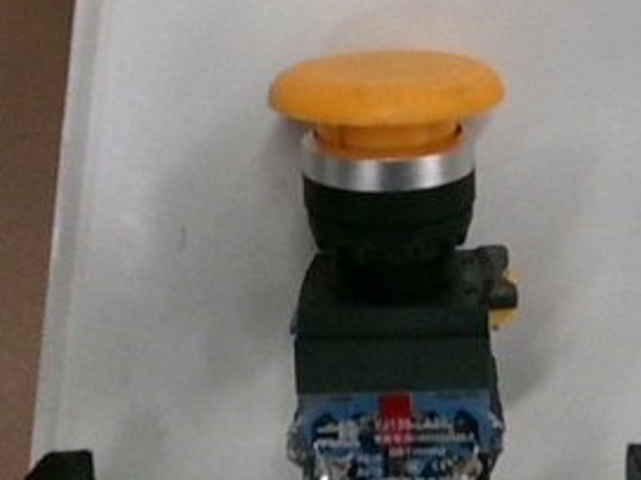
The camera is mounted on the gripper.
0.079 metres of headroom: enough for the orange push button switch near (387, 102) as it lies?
Yes.
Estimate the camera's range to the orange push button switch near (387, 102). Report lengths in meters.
0.138 metres.
